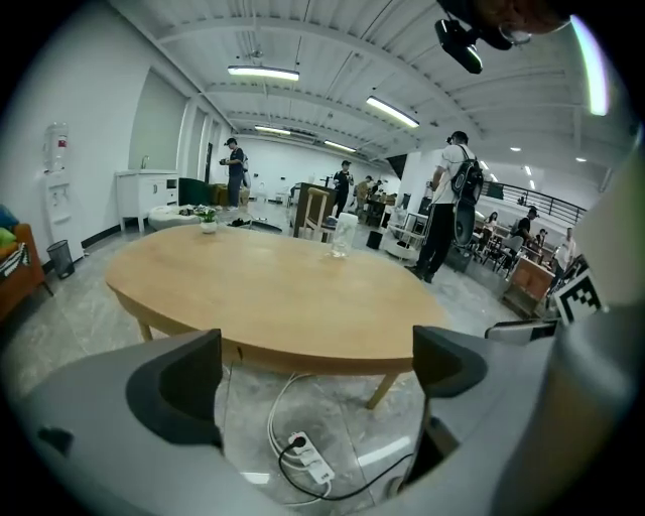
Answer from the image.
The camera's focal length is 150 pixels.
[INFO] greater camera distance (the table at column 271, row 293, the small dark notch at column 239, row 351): The table.
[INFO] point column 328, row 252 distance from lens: 2 ft.
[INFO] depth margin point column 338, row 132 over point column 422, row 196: 2 ft.
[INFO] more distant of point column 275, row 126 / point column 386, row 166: Point column 386, row 166.
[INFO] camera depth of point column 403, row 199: 14 ft.
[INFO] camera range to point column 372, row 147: 16 ft.
